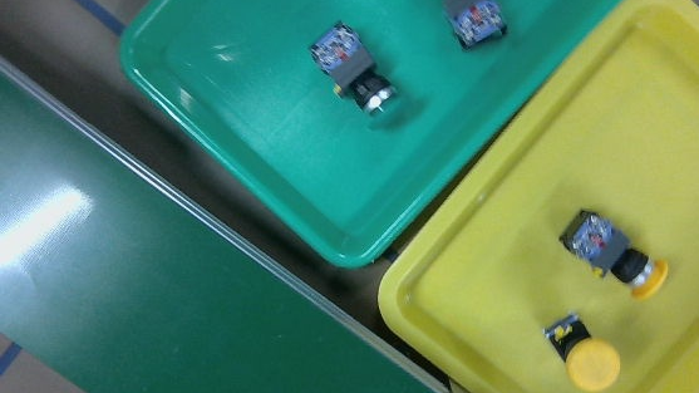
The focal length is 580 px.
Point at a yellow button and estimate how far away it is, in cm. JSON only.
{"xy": [592, 360], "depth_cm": 40.7}
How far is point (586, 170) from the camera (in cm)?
46.5
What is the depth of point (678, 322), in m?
0.480
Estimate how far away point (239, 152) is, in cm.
44.9
